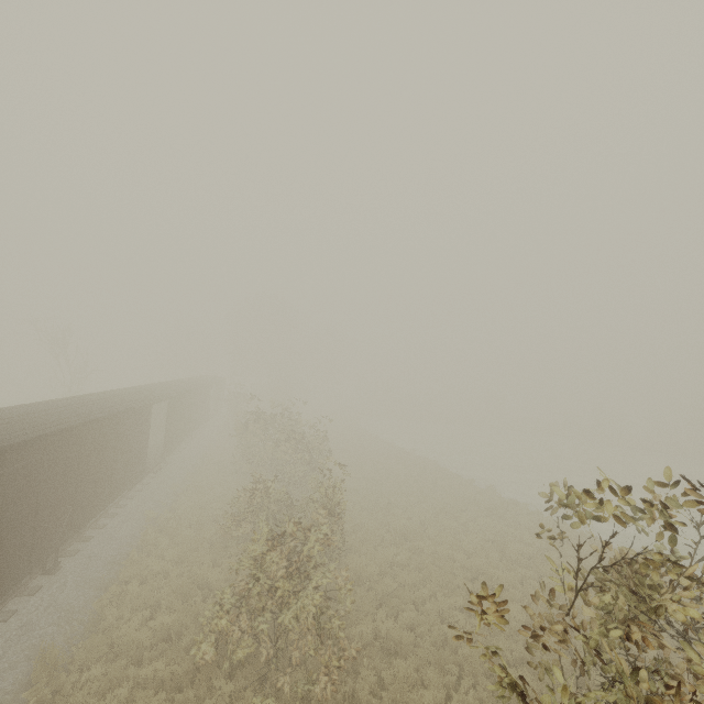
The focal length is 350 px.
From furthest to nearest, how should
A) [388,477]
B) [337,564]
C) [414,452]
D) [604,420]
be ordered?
1. [604,420]
2. [414,452]
3. [388,477]
4. [337,564]

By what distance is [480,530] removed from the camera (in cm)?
1789

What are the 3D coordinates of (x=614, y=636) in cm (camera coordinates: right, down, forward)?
(246, 266, 330)

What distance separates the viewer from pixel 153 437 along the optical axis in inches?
979

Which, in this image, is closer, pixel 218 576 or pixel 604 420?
pixel 218 576

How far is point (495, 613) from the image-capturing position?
3.36 m

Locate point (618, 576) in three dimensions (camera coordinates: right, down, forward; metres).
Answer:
(3.27, 2.76, 4.32)

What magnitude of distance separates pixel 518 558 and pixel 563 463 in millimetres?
28754

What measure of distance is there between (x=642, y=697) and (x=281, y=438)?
59.1 feet

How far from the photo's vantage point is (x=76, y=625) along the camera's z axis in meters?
9.41

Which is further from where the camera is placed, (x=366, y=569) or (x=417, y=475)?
(x=417, y=475)

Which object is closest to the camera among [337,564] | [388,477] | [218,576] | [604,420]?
[218,576]

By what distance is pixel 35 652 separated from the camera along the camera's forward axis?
833 cm

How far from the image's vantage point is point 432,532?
17.0 m

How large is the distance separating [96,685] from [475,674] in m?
8.97

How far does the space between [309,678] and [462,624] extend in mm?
4993

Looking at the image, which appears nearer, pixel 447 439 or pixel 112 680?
pixel 112 680

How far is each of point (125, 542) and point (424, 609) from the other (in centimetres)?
1121
